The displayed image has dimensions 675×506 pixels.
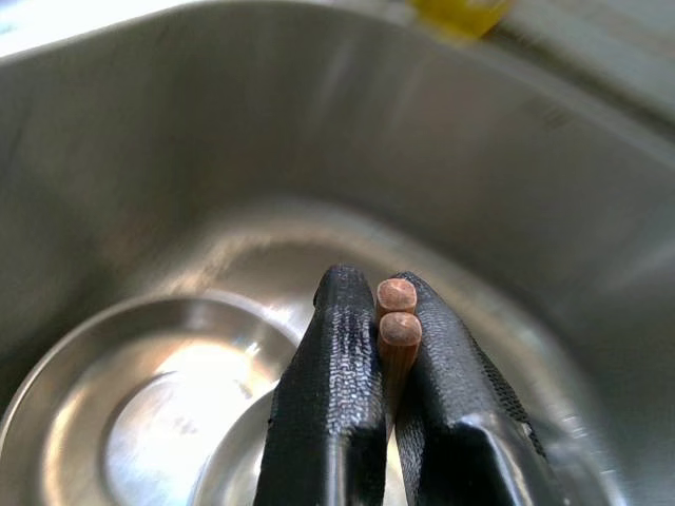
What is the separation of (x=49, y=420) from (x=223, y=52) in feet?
0.758

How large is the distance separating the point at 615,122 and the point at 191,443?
1.136 ft

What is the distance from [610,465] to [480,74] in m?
0.310

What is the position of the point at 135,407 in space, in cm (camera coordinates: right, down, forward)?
(-12.4, 9.8, 25.9)

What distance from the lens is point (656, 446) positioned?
1.010 ft

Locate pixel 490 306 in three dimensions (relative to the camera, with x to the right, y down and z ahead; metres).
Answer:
(0.142, 0.055, 0.395)

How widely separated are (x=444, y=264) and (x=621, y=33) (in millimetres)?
221

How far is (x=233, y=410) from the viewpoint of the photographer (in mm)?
270

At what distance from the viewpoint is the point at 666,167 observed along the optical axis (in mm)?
287

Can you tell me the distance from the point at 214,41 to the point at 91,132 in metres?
0.086

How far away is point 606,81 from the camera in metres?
0.315

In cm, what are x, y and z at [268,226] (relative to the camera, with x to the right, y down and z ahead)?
(-6.0, -1.8, 36.4)

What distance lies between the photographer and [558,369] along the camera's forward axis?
1.213ft

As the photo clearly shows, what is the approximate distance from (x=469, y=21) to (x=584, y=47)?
3.99 inches

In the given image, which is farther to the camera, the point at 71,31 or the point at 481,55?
the point at 481,55

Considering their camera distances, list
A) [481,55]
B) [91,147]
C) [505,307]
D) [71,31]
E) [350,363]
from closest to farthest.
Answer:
[350,363], [71,31], [91,147], [481,55], [505,307]

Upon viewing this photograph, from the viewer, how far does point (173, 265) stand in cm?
31.2

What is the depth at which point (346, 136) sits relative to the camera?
0.341 metres

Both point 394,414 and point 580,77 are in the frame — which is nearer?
point 394,414

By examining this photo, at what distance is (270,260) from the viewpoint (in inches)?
13.96

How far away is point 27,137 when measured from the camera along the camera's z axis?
0.576 feet

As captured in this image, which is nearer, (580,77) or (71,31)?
(71,31)

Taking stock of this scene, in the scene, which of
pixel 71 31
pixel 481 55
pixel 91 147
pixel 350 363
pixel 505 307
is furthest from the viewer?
pixel 505 307
